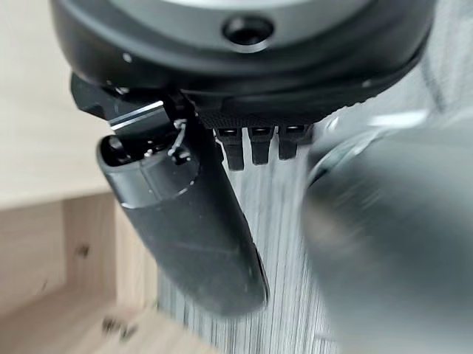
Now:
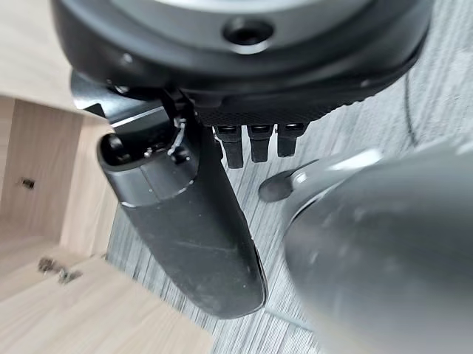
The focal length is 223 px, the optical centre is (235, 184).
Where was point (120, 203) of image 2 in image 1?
on the gripper
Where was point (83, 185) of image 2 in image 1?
[126, 246]
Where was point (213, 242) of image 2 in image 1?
on the gripper
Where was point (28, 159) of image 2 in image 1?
[80, 233]
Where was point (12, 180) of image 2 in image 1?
[71, 252]
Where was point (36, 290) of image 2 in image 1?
[103, 350]
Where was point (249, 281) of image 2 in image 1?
on the gripper
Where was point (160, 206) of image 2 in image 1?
on the gripper
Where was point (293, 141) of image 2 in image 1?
on the gripper
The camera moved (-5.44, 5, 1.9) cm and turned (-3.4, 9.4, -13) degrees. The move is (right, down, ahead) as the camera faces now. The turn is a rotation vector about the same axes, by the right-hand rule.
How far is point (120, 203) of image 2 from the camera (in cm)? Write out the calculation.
In image 1: it moves with the camera, so can't triangulate
Depth ≈ 6.4 cm
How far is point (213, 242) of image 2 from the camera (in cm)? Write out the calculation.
In image 1: it moves with the camera, so can't triangulate
Depth ≈ 7.5 cm
